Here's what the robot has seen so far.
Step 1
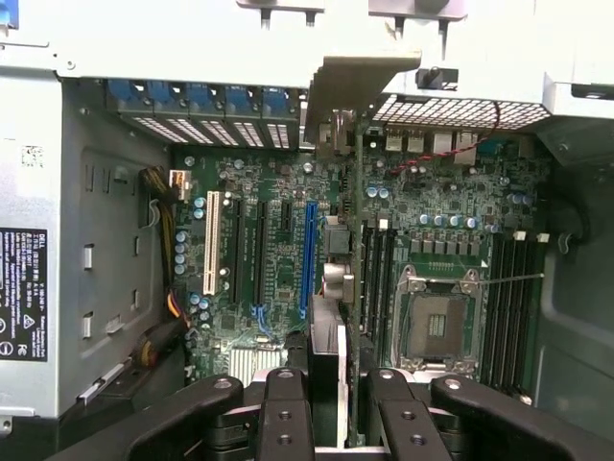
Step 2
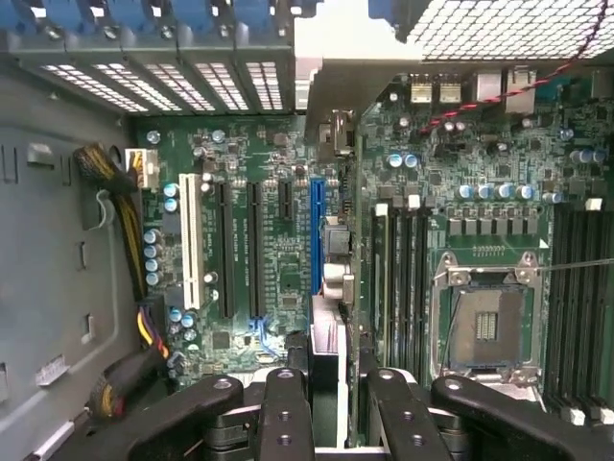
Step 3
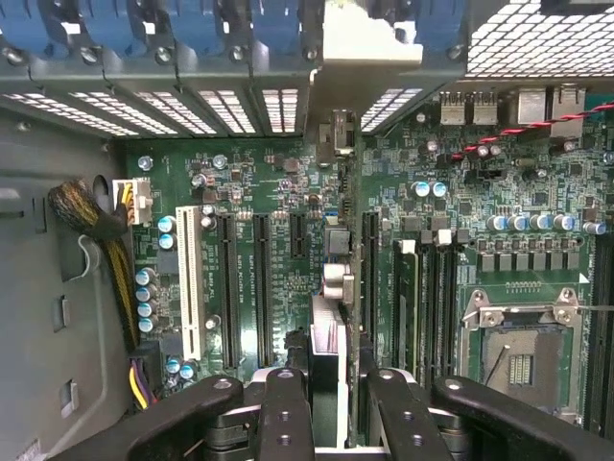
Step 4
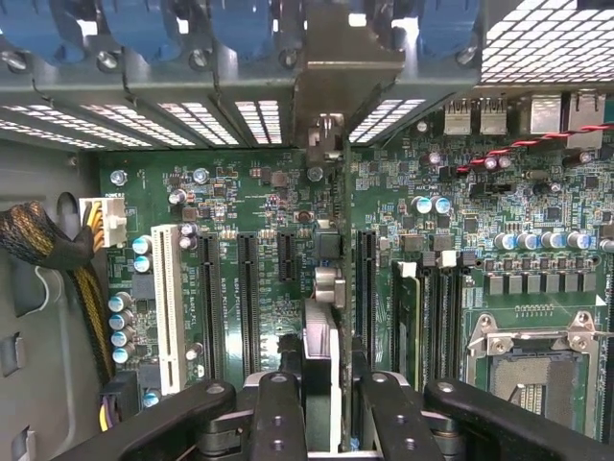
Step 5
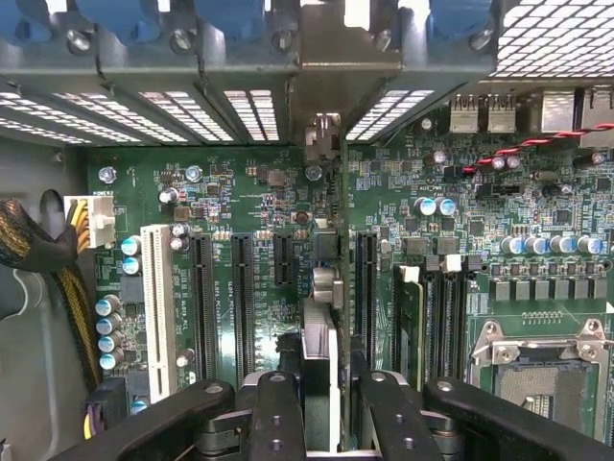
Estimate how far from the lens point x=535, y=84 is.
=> approx. 15.4 centimeters
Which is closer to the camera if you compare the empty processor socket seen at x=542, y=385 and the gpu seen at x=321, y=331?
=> the gpu
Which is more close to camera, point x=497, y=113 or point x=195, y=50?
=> point x=195, y=50
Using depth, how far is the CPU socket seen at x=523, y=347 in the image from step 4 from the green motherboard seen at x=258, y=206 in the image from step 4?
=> approx. 16.4 centimeters
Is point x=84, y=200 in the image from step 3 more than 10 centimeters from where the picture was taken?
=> yep
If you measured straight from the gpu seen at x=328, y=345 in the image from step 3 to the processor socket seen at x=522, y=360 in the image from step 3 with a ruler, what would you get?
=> approx. 17.1 centimeters
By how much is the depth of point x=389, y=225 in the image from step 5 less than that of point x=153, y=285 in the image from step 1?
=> 11.0 centimeters
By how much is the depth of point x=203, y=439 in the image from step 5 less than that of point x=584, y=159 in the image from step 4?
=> 9.7 centimeters
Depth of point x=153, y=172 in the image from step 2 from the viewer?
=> approx. 22.8 centimeters
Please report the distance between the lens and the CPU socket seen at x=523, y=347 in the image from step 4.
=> approx. 20.7 centimeters
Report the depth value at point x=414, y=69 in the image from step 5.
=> approx. 7.9 centimeters
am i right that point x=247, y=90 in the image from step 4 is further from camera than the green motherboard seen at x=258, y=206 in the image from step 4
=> nope
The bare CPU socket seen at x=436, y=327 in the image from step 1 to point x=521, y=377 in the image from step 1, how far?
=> approx. 8.9 centimeters
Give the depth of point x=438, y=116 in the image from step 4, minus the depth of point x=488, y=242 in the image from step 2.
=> -6.8 centimeters
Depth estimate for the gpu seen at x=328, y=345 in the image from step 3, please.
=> approx. 12.4 centimeters
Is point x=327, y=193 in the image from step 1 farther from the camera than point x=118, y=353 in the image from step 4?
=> yep
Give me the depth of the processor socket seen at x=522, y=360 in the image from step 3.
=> approx. 23.1 centimeters
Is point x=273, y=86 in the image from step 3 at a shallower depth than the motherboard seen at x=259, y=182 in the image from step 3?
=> yep
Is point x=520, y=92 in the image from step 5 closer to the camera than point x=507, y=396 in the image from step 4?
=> yep
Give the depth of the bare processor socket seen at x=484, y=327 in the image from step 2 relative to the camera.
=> approx. 25.9 centimeters
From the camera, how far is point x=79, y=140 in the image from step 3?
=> approx. 17.4 centimeters
